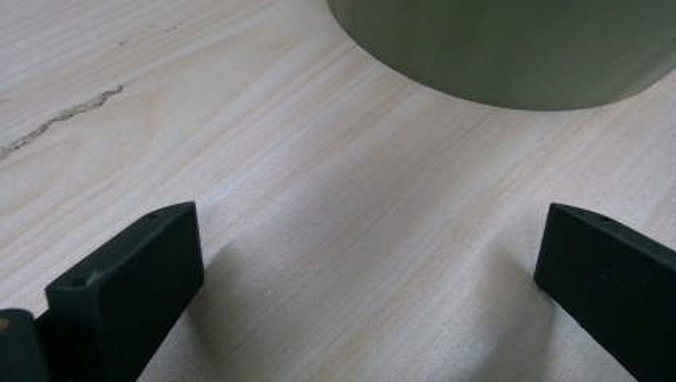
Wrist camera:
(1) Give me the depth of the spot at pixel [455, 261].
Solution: 3.9 in
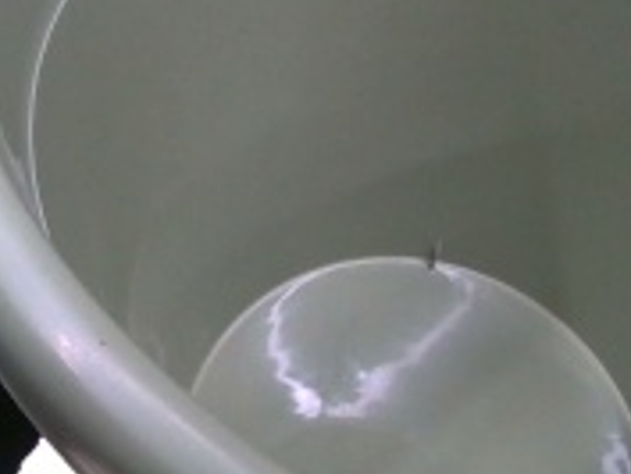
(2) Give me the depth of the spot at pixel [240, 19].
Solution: 6.5 in
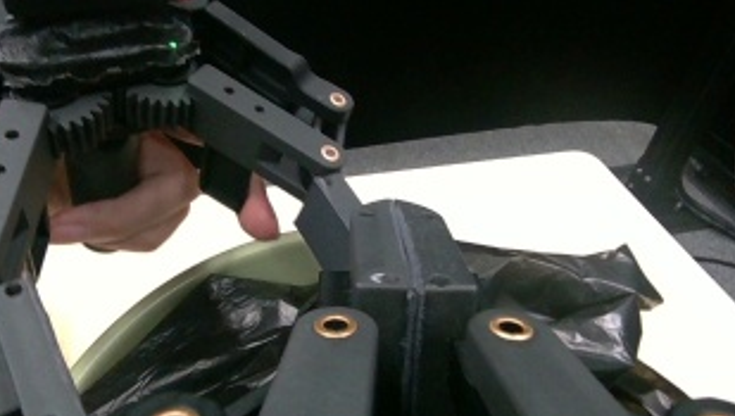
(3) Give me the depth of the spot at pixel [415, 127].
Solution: 54.6 in
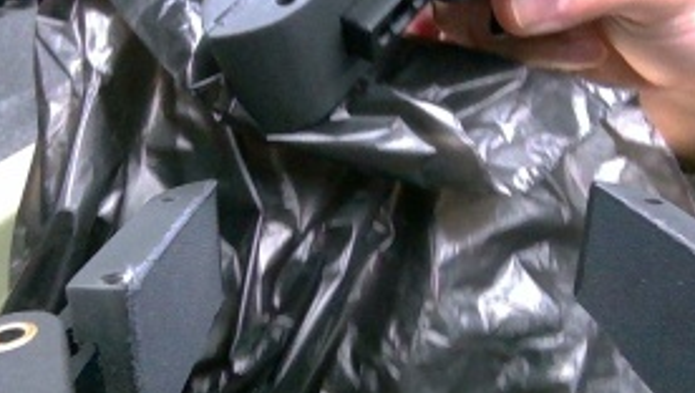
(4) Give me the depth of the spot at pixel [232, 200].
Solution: 5.1 in
